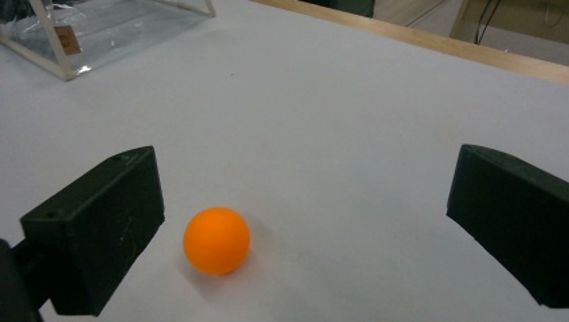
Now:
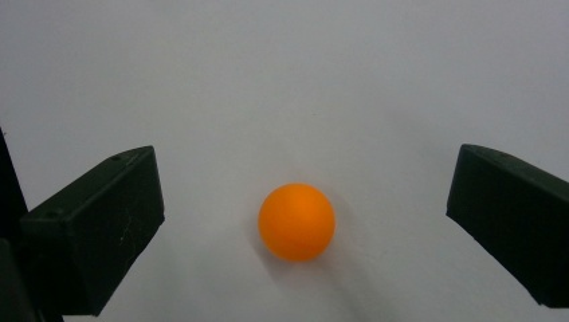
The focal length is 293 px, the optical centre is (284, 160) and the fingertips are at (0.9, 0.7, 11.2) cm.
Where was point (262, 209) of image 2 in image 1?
[186, 232]
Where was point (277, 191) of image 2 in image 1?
[198, 214]
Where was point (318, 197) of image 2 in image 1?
[234, 215]
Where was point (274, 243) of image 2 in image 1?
[198, 258]
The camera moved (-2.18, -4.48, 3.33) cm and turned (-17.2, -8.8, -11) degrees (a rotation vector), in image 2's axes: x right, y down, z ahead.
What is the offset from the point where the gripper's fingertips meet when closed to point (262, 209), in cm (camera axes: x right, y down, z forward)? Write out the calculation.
Match in image 1: (186, 232)
Lens distortion: small
With the camera's turn undone = (186, 232) rotated by (17.2, 8.8, 11) degrees = (232, 127)
Shift in y = 127 - 209 = -82 px
Pixels from centre = 127 - 160 = -33 px
Depth = (focal length * move down - pixels from centre * move ahead) / shift = (293 * (-4.48) - (-33) * 3.33) / (-82) = (-1312.64 - (-109.89)) / (-82) = -1202.75 / (-82) = 14.7 cm
Right of the camera = (x - centre x) * depth / focal length = (262 - 284) * 14.7 / 293 = -1.1 cm
Down from the camera = (y - centre y) * depth / focal length = (209 - 160) * 14.7 / 293 = 2.5 cm
Offset = (right, down, depth) - fingertips = (-1.1, 2.5, 14.7) - (0.9, 0.7, 11.2) = (-2.0, 1.8, 3.5) cm
Between the fingers? no
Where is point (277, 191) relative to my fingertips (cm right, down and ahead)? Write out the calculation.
Match in image 1: (198, 214)
Lens distortion: small
With the camera's turn undone = (198, 214) rotated by (17.2, 8.8, 11) degrees = (245, 113)
Shift in y = 113 - 191 = -78 px
Pixels from centre = 113 - 160 = -47 px
Depth = (focal length * move down - pixels from centre * move ahead) / shift = (293 * (-4.48) - (-47) * 3.33) / (-78) = (-1312.64 - (-156.51)) / (-78) = -1156.13 / (-78) = 14.8 cm
Right of the camera = (x - centre x) * depth / focal length = (277 - 284) * 14.8 / 293 = -0.4 cm
Down from the camera = (y - centre y) * depth / focal length = (191 - 160) * 14.8 / 293 = 1.6 cm
Offset = (right, down, depth) - fingertips = (-0.4, 1.6, 14.8) - (0.9, 0.7, 11.2) = (-1.3, 0.9, 3.6) cm
Between the fingers? no
